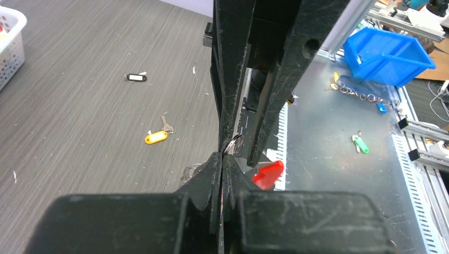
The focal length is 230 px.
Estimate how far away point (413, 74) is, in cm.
77.0
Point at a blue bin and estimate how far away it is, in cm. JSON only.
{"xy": [387, 57], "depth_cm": 70.9}
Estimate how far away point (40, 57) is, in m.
0.543
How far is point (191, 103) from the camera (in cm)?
57.5
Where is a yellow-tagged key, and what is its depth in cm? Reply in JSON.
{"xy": [159, 136], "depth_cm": 49.7}
